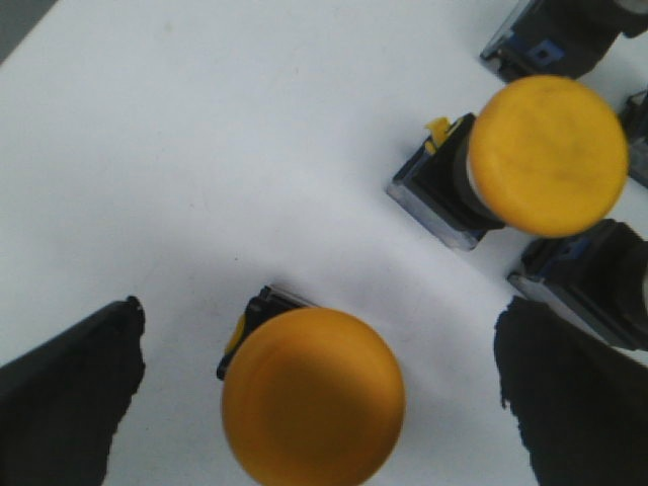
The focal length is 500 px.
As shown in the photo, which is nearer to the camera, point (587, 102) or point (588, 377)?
point (588, 377)

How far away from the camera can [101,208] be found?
0.17 metres

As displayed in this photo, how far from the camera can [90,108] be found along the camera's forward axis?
0.17 metres

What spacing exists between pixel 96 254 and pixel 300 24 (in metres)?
0.11

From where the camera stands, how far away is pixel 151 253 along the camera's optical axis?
6.77 inches

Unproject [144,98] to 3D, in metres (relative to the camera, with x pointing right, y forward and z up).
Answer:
(-0.064, 0.176, 0.043)

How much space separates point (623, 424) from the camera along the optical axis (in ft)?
0.22

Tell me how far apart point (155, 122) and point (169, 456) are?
114 mm

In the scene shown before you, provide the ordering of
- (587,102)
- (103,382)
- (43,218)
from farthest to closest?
(43,218)
(587,102)
(103,382)

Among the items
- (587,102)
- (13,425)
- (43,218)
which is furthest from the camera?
(43,218)

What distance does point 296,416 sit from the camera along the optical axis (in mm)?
101

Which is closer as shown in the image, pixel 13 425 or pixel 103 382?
pixel 13 425

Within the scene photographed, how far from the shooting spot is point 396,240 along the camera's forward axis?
0.18m

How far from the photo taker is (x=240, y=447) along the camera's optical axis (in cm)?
10.0

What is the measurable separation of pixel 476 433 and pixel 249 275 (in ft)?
0.33

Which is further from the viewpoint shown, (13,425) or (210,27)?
(210,27)

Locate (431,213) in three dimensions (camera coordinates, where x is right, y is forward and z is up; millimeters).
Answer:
(35, 165, 2)

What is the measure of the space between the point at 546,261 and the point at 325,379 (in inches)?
4.06

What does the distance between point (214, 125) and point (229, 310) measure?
2.60 inches

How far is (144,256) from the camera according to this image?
0.17 meters

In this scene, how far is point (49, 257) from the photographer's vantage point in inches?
6.59

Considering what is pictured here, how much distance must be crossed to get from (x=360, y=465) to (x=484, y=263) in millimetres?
107

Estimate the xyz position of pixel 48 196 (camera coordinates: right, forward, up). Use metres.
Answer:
(-0.093, 0.169, 0.008)
